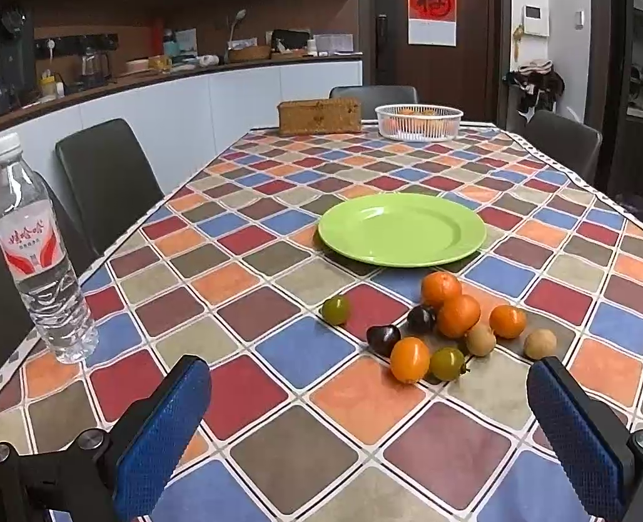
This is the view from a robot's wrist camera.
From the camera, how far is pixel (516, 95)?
82.2 inches.
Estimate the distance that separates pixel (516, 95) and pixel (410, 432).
98.2 inches.
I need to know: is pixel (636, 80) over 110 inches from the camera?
Nope.
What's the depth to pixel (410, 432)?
9.7 inches.
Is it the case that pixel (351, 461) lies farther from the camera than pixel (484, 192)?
Nope.
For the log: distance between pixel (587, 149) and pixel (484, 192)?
13.5 inches.
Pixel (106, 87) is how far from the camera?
44.0 inches.
